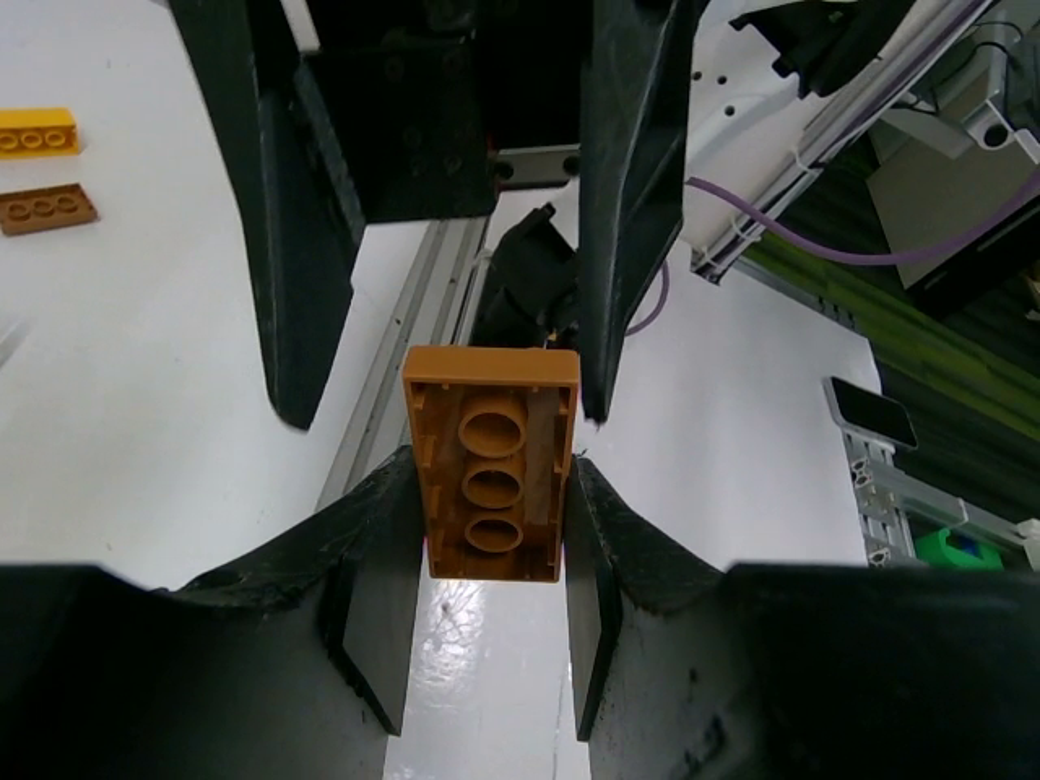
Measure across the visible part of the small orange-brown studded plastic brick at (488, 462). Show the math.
True span: about 3.1 cm
Opposite edges: (416, 460), (569, 466)
Span in pixels = sqrt((569 - 416)^2 + (466 - 460)^2) = 153 px
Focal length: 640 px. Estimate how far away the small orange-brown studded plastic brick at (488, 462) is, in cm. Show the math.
Depth = focal length * true span / span in pixels = 640 * 3.1 / 153 = 13.0 cm
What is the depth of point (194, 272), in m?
0.524
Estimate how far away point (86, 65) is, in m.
0.587
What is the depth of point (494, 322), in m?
0.591
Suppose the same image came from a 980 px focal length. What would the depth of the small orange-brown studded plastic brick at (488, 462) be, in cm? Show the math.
Depth = focal length * true span / span in pixels = 980 * 3.1 / 153 = 19.9 cm
